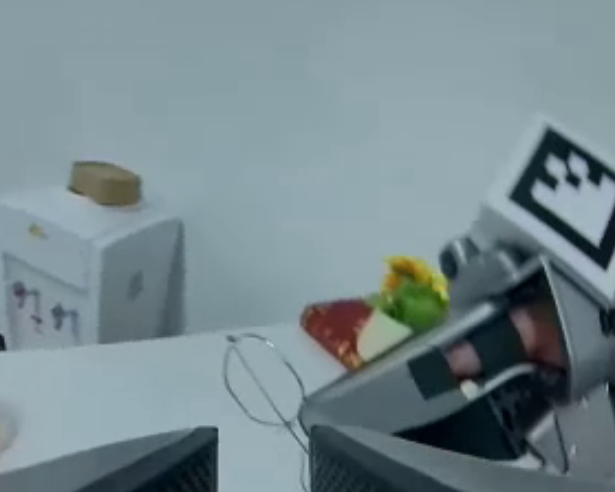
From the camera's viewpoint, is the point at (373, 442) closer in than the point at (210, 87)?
Yes.
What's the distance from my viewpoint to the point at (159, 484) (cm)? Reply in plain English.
The range from the camera to the point at (159, 484) is 6.9 cm.
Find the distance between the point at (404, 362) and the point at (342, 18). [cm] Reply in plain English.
Straight-line distance, the point at (404, 362) to the point at (342, 18): 71.2 cm.
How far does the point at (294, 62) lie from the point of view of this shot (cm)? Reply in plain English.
The point at (294, 62) appears at a camera distance of 65.9 cm.
